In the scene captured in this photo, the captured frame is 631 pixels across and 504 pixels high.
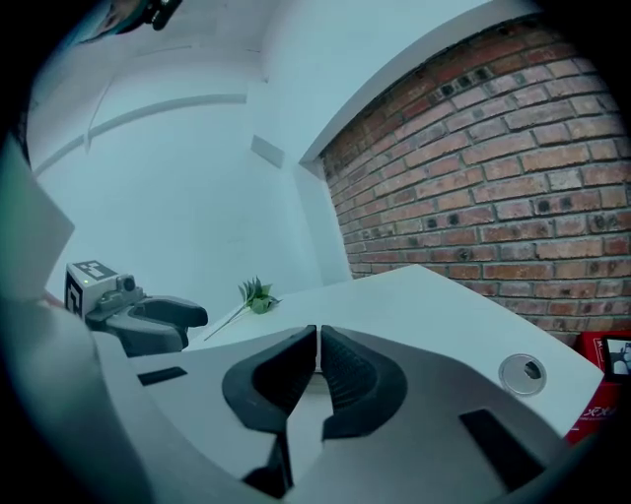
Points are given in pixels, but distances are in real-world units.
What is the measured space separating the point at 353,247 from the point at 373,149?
1.661 ft

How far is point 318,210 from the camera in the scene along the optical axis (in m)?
0.843

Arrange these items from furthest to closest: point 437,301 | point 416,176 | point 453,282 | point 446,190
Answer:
point 416,176, point 446,190, point 453,282, point 437,301

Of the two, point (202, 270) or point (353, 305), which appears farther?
point (202, 270)

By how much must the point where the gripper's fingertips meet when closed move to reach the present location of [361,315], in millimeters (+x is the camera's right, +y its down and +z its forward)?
(115, 99, 221)

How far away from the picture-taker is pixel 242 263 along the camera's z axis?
2.470ft

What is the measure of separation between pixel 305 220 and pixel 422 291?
0.645 m

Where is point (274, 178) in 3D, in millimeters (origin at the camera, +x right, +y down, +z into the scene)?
(-257, -458, 860)

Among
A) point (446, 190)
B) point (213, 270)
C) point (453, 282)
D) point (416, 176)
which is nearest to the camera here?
point (453, 282)

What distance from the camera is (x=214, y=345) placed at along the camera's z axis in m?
0.319

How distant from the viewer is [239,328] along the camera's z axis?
1.321 ft

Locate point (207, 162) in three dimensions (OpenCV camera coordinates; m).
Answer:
(-0.633, -0.521, 0.682)

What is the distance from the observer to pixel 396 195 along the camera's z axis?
0.528 m

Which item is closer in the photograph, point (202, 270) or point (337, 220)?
point (202, 270)

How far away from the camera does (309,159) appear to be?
80.2cm

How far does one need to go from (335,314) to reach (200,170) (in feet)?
3.262

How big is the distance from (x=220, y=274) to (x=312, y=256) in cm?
50.7

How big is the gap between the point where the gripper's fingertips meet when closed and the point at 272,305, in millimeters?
483

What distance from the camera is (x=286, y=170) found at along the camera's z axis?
83.4 cm

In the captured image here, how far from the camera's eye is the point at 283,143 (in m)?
0.798

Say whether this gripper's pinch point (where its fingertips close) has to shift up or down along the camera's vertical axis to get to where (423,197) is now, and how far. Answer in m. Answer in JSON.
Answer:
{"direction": "up", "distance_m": 0.245}

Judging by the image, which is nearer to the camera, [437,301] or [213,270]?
[437,301]

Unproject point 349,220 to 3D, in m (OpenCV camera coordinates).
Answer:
(0.187, -0.168, 0.795)

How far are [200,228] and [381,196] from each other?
898 mm

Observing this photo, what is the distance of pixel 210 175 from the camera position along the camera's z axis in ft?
2.271

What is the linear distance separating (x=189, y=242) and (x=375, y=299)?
2.856ft

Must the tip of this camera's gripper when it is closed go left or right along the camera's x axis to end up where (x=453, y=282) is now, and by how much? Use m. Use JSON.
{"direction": "right", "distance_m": 0.377}
